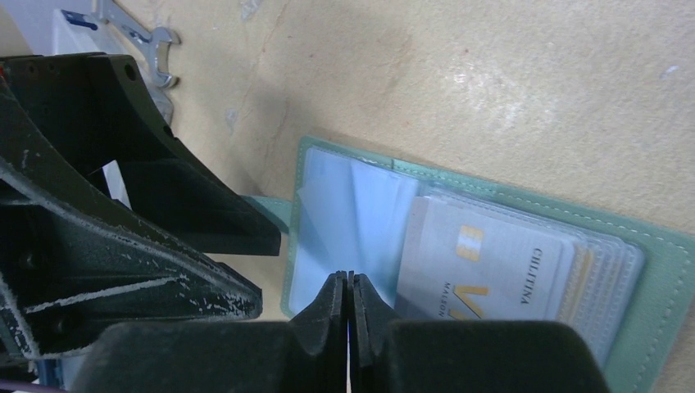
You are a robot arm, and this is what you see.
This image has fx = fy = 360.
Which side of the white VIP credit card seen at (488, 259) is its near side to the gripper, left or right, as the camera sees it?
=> left
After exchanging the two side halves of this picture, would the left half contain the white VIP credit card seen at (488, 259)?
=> yes
